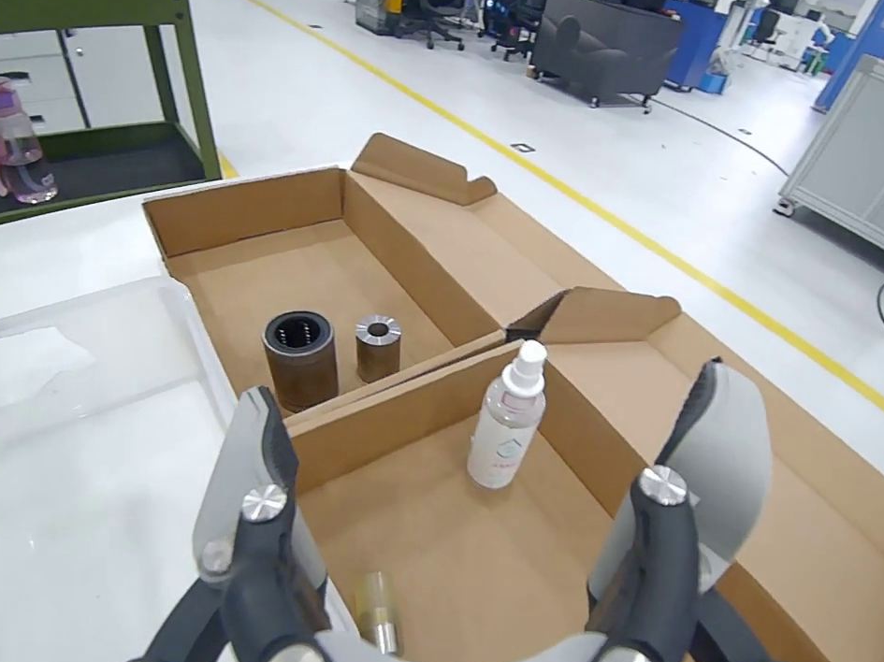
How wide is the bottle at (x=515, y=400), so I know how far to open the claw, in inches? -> It measures about 1.5in.
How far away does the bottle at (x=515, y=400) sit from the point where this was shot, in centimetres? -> Estimated at 28.0cm.
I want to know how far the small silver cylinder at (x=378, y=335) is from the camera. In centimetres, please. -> Close to 39.6cm.
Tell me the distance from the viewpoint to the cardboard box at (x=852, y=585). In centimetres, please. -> 31.2cm from the camera.
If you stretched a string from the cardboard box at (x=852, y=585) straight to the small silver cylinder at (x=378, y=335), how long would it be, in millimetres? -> approx 422mm
